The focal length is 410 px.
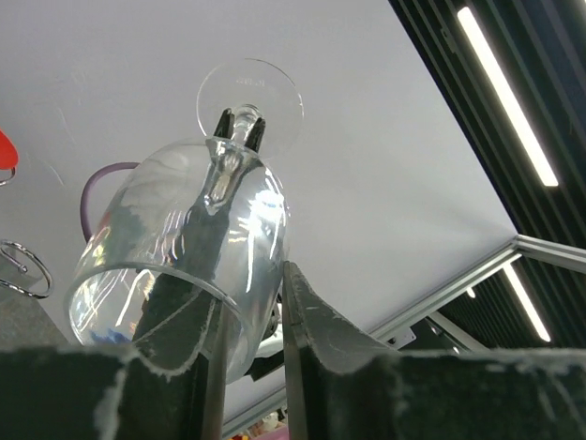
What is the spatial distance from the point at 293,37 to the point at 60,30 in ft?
1.509

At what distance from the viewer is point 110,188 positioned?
2.685ft

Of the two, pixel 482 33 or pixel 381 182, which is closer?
pixel 381 182

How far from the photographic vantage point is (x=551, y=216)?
2712mm

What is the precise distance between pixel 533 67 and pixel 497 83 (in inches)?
12.44

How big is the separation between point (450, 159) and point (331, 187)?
0.262 metres

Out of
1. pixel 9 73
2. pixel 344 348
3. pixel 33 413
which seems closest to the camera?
pixel 33 413

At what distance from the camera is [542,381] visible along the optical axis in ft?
0.110

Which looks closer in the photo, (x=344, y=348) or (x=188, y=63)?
(x=344, y=348)

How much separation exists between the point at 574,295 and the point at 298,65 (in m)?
3.058

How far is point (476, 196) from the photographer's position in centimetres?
90.1

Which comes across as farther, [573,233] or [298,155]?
[573,233]

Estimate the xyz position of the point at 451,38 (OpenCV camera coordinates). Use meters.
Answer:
(1.019, -1.170, 2.677)

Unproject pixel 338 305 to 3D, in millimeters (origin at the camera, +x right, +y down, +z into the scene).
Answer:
(99, 188, 898)

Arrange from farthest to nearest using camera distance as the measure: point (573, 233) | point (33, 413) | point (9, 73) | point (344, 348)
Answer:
point (573, 233) → point (9, 73) → point (344, 348) → point (33, 413)

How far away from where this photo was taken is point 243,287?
0.130 m

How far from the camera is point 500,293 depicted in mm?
4009

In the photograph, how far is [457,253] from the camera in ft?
2.994

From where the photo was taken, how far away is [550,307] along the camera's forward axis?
3338 millimetres

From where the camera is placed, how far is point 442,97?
2.841 ft

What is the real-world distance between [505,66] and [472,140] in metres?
0.786

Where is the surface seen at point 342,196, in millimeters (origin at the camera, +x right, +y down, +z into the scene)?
(103, -50, 868)

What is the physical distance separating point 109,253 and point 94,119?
0.772m
